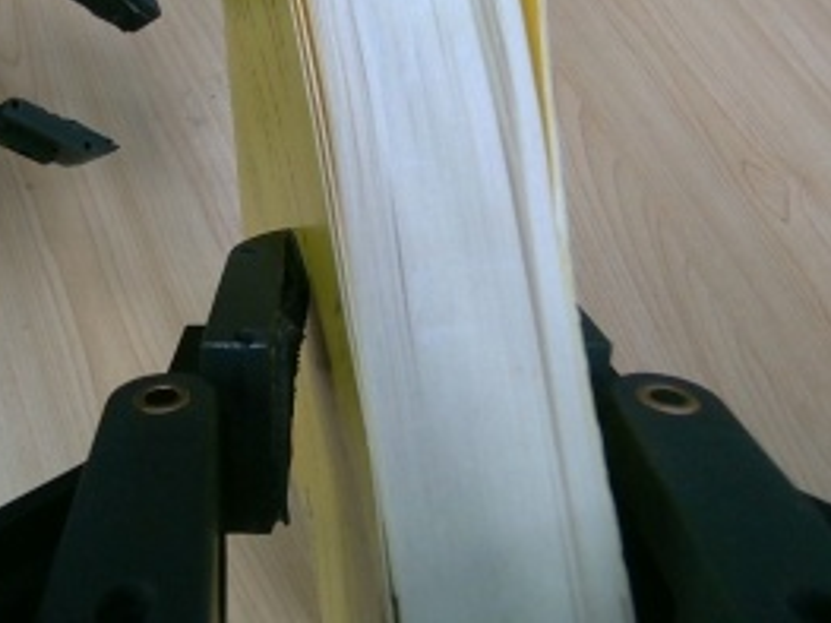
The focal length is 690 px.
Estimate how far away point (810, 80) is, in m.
0.318
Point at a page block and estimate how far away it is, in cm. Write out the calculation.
Pixel: (447, 226)
Edge pixels: (339, 263), (566, 226)
Size in pixels = √((566 - 339)² + (263 - 226)²) = 230 px
Real size ≈ 2.3 cm
Distance = focal length · real size / size in pixels = 690 · 2.3 / 230 = 6.9 cm
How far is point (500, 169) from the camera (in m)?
0.068
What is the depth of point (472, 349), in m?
0.065
